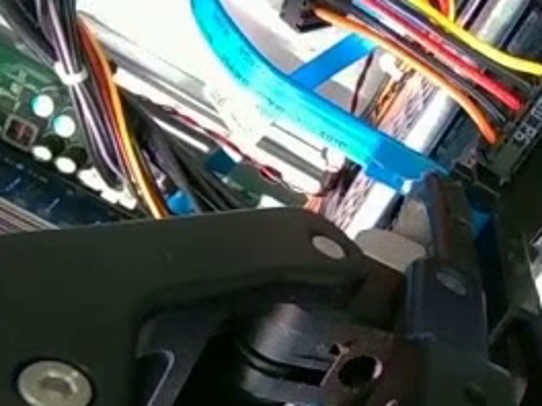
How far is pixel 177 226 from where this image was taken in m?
0.10

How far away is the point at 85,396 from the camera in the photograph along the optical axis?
0.07 meters

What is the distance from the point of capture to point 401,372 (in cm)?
9.7

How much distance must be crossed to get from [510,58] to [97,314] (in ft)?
0.30

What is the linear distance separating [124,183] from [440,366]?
203mm

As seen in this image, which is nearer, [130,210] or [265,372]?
[265,372]

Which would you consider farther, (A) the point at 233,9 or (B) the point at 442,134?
(A) the point at 233,9

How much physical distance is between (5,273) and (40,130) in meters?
0.24

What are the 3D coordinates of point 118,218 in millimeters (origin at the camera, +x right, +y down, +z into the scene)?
(-56, 6, 318)

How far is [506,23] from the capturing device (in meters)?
0.15

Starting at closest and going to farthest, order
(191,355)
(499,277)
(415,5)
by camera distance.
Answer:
(191,355), (499,277), (415,5)

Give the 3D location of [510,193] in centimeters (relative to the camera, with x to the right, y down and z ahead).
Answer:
(4.8, -0.2, 15.8)

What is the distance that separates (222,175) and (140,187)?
26 mm

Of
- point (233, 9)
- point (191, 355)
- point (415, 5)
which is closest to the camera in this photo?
point (191, 355)

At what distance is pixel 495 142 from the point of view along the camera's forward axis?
0.478 feet

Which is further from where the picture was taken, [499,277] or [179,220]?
[499,277]

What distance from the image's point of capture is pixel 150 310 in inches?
3.50

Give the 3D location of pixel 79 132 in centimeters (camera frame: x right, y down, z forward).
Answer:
(-6.9, -2.5, 31.7)

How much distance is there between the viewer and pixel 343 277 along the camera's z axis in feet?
0.35

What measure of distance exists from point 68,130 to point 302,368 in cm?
21.7

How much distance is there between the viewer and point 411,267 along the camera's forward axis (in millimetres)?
118

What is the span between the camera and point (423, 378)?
9.0 cm
